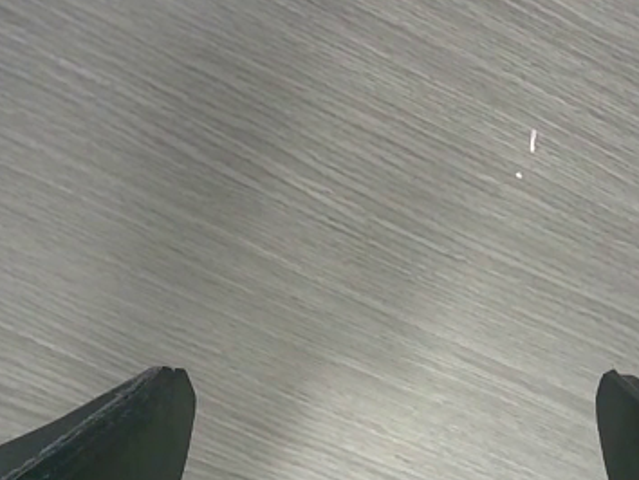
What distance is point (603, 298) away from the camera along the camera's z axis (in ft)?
1.074

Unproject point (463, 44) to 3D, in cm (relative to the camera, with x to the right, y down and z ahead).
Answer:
(6.7, -9.1, 33.3)

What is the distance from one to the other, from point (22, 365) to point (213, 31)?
170mm

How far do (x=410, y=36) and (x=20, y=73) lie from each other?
0.172 m

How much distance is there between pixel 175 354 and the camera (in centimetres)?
32.5

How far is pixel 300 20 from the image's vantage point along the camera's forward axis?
0.332 metres

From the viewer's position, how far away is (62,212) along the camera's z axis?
1.075 ft

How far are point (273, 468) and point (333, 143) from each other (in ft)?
0.496

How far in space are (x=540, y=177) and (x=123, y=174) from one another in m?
0.190

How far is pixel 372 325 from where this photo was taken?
1.070 feet

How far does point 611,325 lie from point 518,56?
0.136 meters

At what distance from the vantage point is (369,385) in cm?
32.5

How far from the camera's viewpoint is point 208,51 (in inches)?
13.05

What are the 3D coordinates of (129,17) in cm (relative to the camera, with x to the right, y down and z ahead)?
(-8.2, -9.7, 33.2)

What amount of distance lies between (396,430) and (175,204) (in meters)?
0.143

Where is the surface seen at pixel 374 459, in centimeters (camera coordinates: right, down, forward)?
(2.6, 10.2, 32.3)

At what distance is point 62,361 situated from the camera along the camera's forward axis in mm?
324

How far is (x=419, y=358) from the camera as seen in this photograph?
0.326 metres
